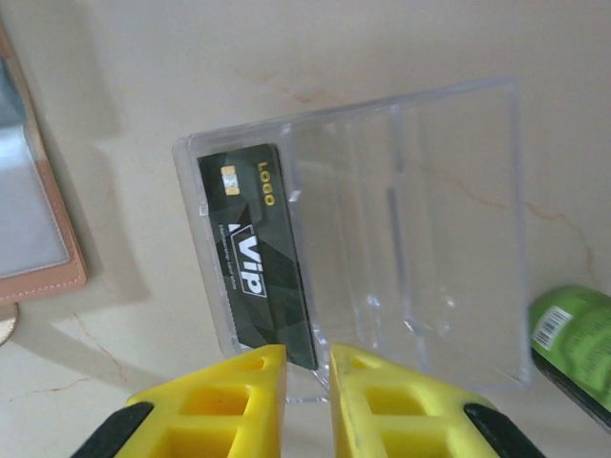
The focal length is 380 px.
Versus the dark card printed VIP at (x=242, y=178), is the card holder at (x=41, y=258) further right or further left in the image?
Options: right | left
Answer:
left
Would the gripper's fingertips pass the card holder at (x=41, y=258) on a forward move of 5 inches?
Options: No | Yes
Answer:
Yes
To be placed on the card holder at (x=41, y=258), does the dark card printed VIP at (x=242, y=178) have to go down or up in the frame?
Options: down | up
Answer:
down
